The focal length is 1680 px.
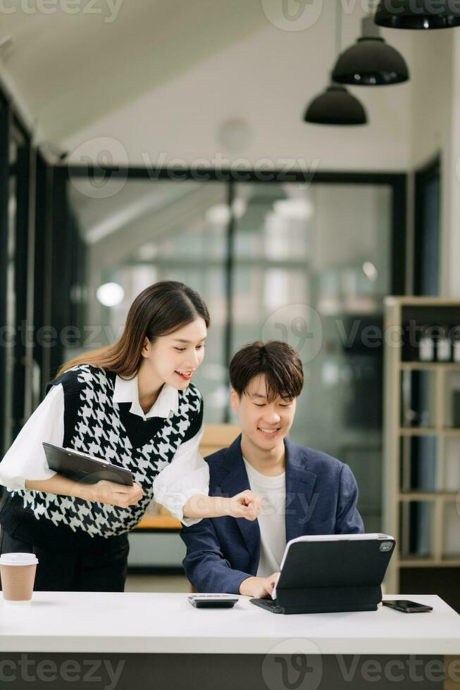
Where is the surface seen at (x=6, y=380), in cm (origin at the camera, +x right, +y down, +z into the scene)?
(-118, 19, 890)

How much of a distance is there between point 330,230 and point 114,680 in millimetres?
8122

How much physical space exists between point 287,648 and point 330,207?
8.19 metres

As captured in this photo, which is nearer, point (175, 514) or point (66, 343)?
point (175, 514)

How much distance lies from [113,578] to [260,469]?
48 cm

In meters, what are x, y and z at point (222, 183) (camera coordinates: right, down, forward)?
(-0.05, -1.08, 11.29)

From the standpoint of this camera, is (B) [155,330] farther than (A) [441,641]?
Yes

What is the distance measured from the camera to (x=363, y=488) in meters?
11.2

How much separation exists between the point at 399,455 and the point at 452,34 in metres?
2.50

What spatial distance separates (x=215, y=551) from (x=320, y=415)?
23.2ft

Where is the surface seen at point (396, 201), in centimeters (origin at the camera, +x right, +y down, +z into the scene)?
(112, -97, 1137)

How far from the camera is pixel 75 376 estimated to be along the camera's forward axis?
4.04 meters

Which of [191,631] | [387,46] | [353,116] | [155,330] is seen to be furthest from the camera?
[353,116]

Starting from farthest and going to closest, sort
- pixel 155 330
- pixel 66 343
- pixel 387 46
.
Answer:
1. pixel 66 343
2. pixel 387 46
3. pixel 155 330

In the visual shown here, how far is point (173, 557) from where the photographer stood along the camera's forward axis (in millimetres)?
10716

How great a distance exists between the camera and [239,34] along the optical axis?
11.3m

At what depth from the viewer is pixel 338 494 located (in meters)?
4.40

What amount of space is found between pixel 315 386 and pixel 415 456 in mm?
814

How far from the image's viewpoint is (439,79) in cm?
1031

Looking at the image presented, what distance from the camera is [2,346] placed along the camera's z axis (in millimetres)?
8680

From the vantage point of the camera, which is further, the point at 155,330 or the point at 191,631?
the point at 155,330

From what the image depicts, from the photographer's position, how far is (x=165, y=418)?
4239 mm

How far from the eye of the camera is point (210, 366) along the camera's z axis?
11301mm
